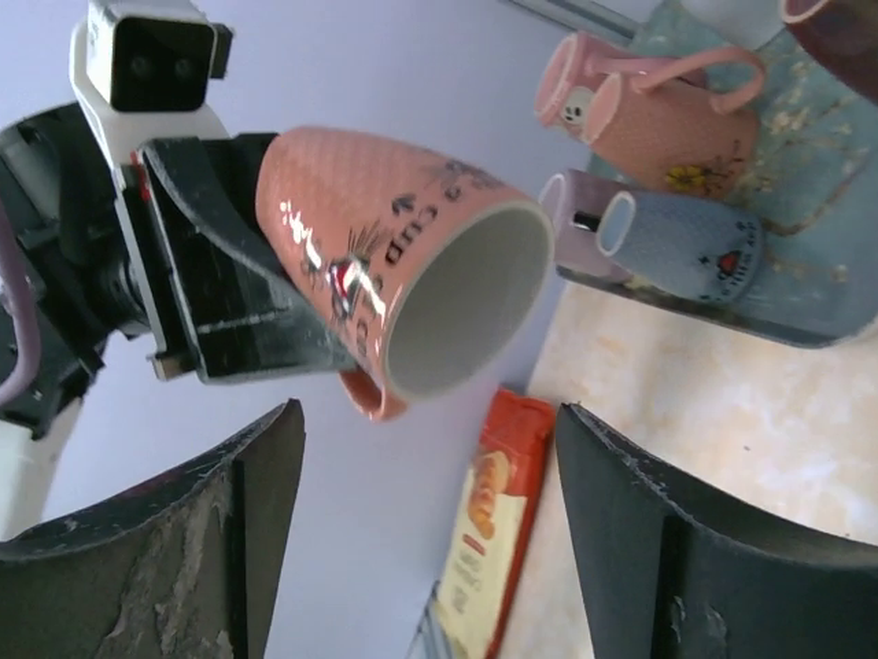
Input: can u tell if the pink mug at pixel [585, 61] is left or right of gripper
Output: Should be right.
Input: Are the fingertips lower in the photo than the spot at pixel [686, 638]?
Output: No.
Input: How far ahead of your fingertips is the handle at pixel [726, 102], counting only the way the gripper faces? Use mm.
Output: 301 mm or so.
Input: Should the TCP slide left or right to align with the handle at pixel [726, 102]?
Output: Hmm, right.
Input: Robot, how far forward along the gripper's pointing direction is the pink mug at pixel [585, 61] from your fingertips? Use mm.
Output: 410 mm along the approach axis.
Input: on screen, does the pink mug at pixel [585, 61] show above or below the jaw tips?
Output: In the shot, the pink mug at pixel [585, 61] is above the jaw tips.
